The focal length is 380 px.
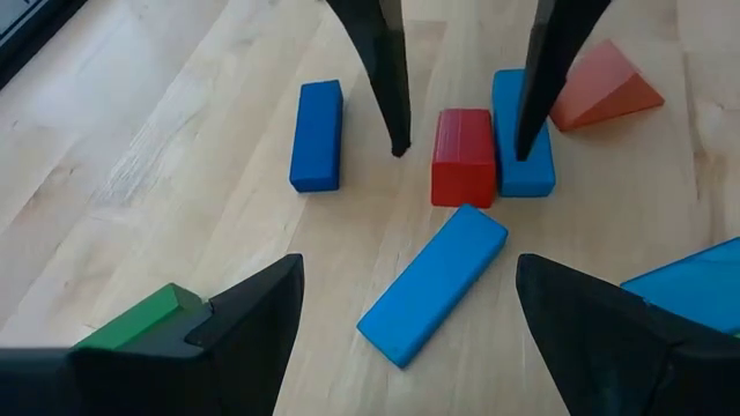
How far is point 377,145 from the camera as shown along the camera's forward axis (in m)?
0.219

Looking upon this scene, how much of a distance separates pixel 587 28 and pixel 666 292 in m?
0.109

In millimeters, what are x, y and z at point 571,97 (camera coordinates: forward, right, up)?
(200, 107, 61)

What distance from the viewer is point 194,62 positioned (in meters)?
0.285

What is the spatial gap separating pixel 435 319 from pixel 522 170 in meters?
0.084

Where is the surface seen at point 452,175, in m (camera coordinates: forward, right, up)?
(0.178, 0.038, 0.017)

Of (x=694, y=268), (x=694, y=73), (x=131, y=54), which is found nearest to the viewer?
(x=694, y=268)

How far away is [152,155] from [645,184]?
287 mm

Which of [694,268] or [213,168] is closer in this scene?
[694,268]

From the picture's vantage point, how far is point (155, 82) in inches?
11.05

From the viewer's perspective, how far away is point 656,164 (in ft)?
0.609

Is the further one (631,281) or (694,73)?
(694,73)

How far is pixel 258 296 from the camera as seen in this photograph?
77 mm

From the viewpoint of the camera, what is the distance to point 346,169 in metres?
0.214

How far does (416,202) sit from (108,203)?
0.190 meters

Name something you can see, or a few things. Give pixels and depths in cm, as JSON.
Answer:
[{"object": "blue block", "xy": [531, 178], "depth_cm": 17.8}]

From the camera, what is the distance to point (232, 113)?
0.251m

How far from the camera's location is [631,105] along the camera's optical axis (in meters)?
0.196
